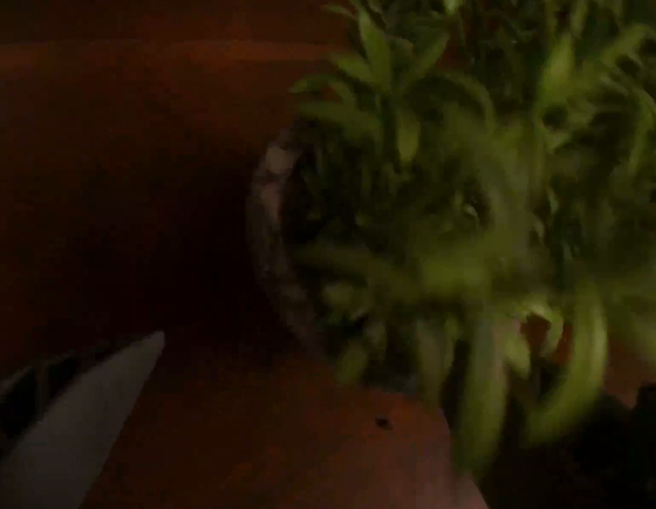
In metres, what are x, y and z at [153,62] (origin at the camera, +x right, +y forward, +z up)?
(-0.097, 0.213, 0.108)

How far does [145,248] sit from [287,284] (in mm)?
81

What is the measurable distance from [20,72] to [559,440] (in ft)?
0.835

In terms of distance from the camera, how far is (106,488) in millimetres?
121

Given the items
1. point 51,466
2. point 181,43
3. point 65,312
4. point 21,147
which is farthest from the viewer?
point 181,43

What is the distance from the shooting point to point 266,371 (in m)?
0.161

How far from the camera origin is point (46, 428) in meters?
0.065

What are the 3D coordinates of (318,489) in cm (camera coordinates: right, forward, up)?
(-0.2, 14.8, -8.5)

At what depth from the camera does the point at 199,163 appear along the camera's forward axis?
0.194m

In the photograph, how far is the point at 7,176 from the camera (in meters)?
0.152

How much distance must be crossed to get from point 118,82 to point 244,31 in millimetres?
86

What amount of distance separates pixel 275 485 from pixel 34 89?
0.208m

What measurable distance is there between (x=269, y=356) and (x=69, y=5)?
19.9 cm

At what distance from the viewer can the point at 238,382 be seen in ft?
0.507

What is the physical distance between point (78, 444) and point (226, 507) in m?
0.077

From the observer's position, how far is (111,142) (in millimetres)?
180

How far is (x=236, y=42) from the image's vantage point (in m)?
0.241

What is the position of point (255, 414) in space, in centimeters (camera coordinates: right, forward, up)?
(-2.6, 15.2, -5.9)

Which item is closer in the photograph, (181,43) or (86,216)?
(86,216)

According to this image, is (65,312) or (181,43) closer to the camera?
(65,312)

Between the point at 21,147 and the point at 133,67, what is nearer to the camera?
the point at 21,147

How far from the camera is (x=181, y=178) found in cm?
18.6

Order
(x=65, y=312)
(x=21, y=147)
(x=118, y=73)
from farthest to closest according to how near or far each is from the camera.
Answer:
(x=118, y=73), (x=21, y=147), (x=65, y=312)
